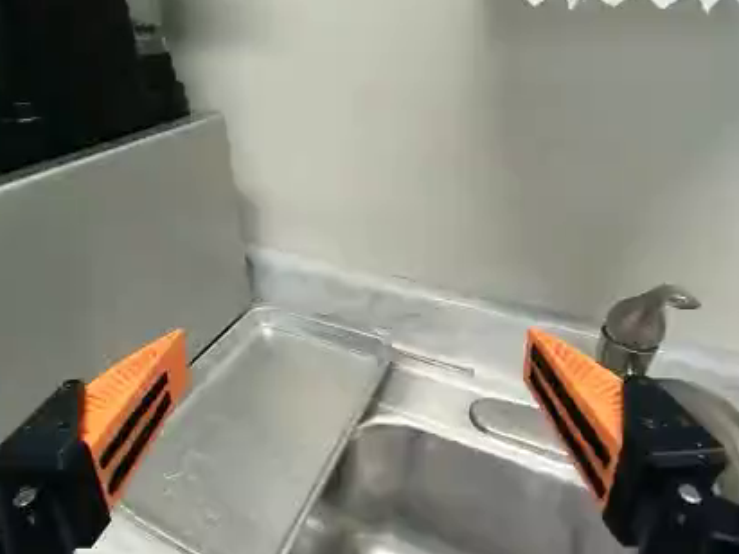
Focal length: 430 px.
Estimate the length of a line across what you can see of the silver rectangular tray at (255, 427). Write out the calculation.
Real size ≈ 32.2 cm
Edges: (187, 552), (315, 320)
Apparent size = √((315 - 187)² + (552 - 320)²) = 265 px
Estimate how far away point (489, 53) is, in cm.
44.0
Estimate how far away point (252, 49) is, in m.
0.542
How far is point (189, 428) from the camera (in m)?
0.504
